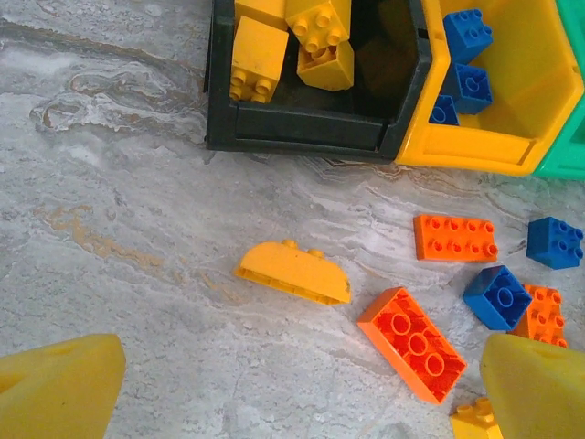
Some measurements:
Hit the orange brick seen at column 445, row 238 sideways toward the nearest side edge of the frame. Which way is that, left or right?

right

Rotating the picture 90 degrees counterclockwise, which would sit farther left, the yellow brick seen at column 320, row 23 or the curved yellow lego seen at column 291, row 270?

the yellow brick

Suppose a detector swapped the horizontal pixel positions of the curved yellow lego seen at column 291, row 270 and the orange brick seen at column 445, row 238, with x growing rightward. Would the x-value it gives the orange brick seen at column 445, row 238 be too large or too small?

too small

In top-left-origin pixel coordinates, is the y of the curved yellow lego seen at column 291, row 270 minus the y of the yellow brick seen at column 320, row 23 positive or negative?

positive

